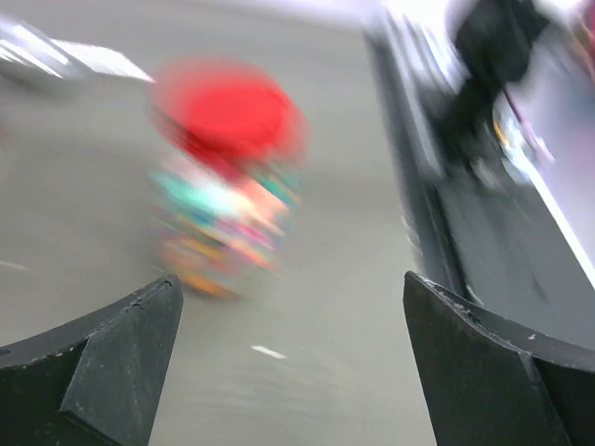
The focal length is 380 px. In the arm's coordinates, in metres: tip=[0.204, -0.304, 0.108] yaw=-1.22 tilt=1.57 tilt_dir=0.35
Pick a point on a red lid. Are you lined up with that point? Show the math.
Red lid: at (229, 112)
Going straight down, the gripper lands at: (263, 378)
Error right in the image ≈ -0.032 m
Error up in the image ≈ 0.072 m
Image right, in the arm's axes = (cos(yaw), sin(yaw)) = (cos(-1.22), sin(-1.22)) = (0.344, -0.939)
Image up, in the arm's axes = (-sin(yaw), cos(yaw)) = (0.939, 0.344)
Move = error right × image right + error up × image up = -0.032 × (0.344, -0.939) + 0.072 × (0.939, 0.344) = (0.057, 0.055) m
Goal = tip + move = (0.204, -0.304) + (0.057, 0.055) = (0.261, -0.249) m
Distance to move = √(0.057² + 0.055²) = 0.079 m
Lined up (within 0.02 m)? 0.079 ≥ 0.02, so no
